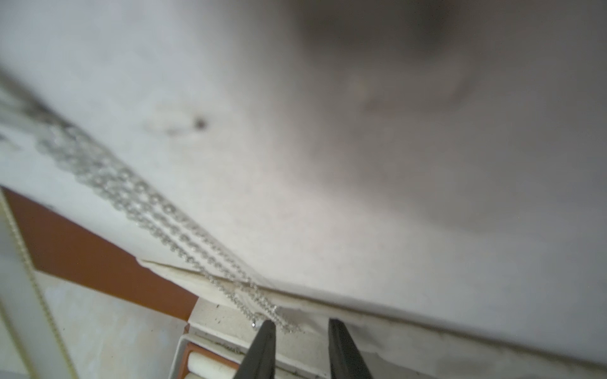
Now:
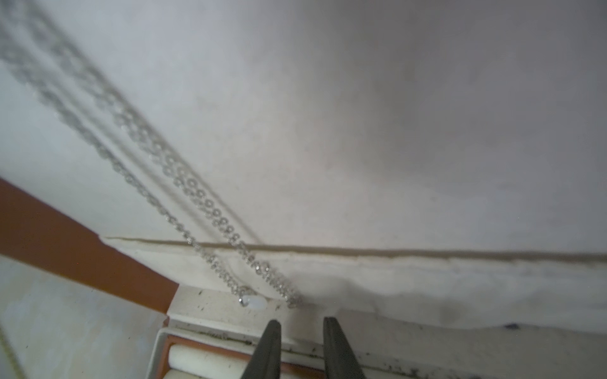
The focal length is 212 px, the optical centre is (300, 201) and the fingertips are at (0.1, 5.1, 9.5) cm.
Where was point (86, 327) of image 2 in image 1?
[114, 317]
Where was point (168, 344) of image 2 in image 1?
[188, 351]
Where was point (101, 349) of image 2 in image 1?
[128, 337]
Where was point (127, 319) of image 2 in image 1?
[150, 313]
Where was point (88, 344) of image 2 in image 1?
[117, 332]
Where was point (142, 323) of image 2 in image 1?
[163, 318]
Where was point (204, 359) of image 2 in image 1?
[218, 370]
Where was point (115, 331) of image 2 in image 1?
[140, 323]
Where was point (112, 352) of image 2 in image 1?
[137, 341]
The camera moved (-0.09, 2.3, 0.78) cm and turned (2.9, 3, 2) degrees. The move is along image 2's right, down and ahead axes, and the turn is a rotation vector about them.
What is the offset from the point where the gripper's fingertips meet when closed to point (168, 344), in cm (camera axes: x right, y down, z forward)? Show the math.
Match in image 1: (188, 351)
Lens distortion: small, but non-square pixels can throw off triangulation
Depth by eye ~ 12.9 cm
Right of the camera ~ -8.0 cm
Down from the camera ~ 8.1 cm
Offset = (right, down, depth) - fingertips = (-8.0, 8.1, 12.9) - (0.1, 5.1, 9.5) = (-8.1, 3.0, 3.4) cm
Between the fingers? no
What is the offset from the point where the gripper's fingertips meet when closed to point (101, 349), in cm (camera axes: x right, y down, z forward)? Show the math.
Match in image 1: (128, 337)
Lens distortion: small
With the camera's turn undone = (128, 337) rotated by (-2.9, -3, -2) degrees = (107, 366)
Disparity in y = 366 - 349 = 17 px
Pixels from centre = 366 - 201 = 165 px
Depth = (focal length * move down - pixels from centre * move ahead) / disparity = (212 * 2.3 - 165 * 0.78) / 17 = (487.6 - 128.7) / 17 = 358.9 / 17 = 21.1 cm
Right of the camera ~ -19.9 cm
Down from the camera ~ 13.7 cm
Offset = (right, down, depth) - fingertips = (-19.9, 13.7, 21.1) - (0.1, 5.1, 9.5) = (-20.0, 8.6, 11.6) cm
Between the fingers? no
